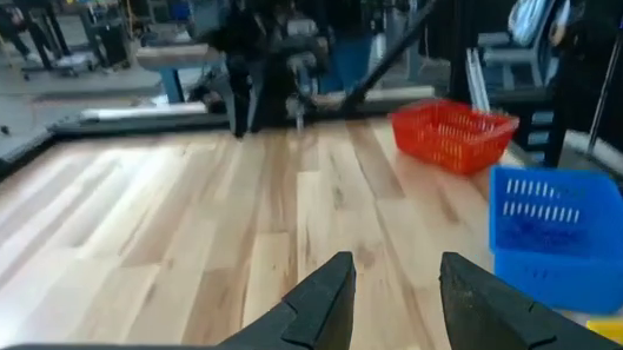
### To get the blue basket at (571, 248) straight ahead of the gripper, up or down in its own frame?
It's down in the gripper's frame.

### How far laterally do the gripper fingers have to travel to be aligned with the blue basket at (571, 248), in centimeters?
About 18.8 centimeters right.

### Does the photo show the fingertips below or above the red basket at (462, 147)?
In the photo, the fingertips are below the red basket at (462, 147).

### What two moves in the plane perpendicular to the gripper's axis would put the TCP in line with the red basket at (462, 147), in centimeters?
Go 11.1 centimeters right and 4.1 centimeters down.

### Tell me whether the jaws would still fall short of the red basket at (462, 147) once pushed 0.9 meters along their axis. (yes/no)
no

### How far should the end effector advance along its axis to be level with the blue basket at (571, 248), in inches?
The blue basket at (571, 248): 9.3 inches.

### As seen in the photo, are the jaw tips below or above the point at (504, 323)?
In the photo, the jaw tips are above the point at (504, 323).

